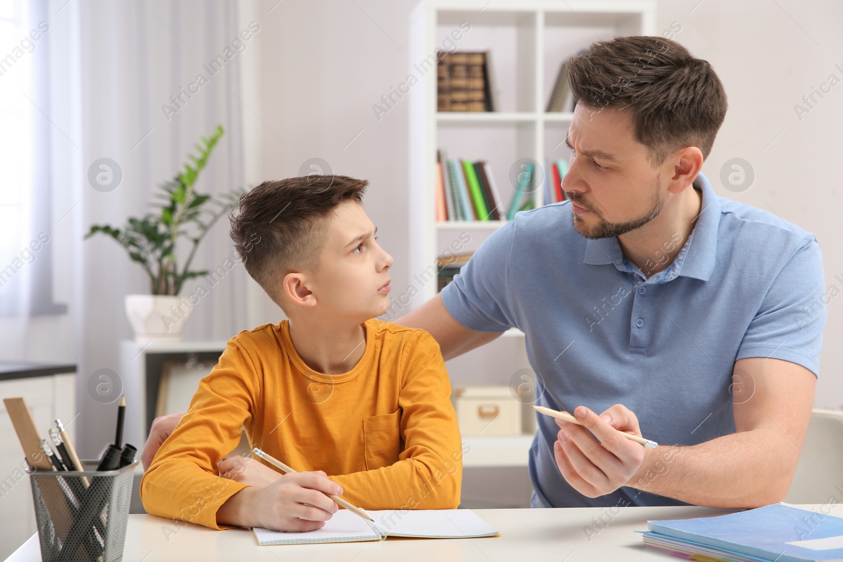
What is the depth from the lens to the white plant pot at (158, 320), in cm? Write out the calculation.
Edges: (125, 307), (192, 307)
Actual span across the view ≈ 25.2 cm
Span in the image = 192 - 125 = 67 px
Focal length ≈ 680 px
Distance = focal length × actual span / span in the image = 680 × 25.2 / 67 = 255.8 cm
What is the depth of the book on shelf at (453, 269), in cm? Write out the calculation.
Edges: (437, 287), (472, 253)
Actual span across the view ≈ 19.8 cm
Span in the image = √((472 - 437)² + (287 - 253)²) = 49 px
Distance = focal length × actual span / span in the image = 680 × 19.8 / 49 = 274.8 cm
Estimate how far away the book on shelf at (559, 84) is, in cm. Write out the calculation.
Edges: (565, 61), (548, 112)
Actual span across the view ≈ 22.0 cm
Span in the image = √((565 - 548)² + (112 - 61)²) = 54 px
Distance = focal length × actual span / span in the image = 680 × 22.0 / 54 = 277.0 cm
